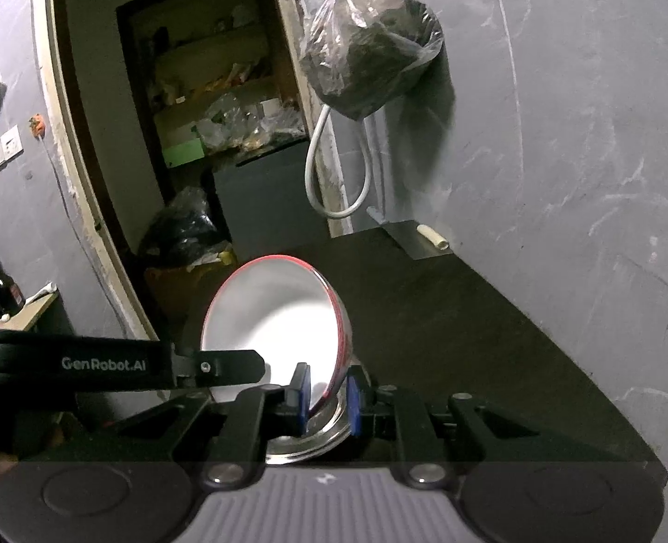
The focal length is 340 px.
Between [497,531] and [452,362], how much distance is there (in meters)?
0.362

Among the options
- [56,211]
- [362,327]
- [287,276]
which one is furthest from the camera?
[56,211]

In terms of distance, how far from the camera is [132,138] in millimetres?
1797

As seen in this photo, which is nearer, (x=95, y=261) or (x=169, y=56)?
(x=95, y=261)

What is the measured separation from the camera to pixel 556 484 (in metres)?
0.040

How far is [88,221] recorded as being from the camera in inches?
33.23

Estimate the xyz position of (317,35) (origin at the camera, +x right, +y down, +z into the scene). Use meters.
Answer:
(-0.026, -0.404, 0.486)

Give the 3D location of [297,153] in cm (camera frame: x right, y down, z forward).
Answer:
(-14.0, -46.6, 130.1)

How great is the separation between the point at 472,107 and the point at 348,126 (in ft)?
1.745

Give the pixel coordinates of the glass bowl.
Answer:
[304,440]

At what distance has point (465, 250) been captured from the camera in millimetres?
563

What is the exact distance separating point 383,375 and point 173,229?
1793 mm

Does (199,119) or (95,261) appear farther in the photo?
(199,119)

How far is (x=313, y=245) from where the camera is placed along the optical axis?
74.8cm

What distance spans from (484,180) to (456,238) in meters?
0.151

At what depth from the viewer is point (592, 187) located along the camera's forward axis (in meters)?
0.254

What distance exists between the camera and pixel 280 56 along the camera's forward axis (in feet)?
5.920

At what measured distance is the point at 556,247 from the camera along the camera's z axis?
332 mm
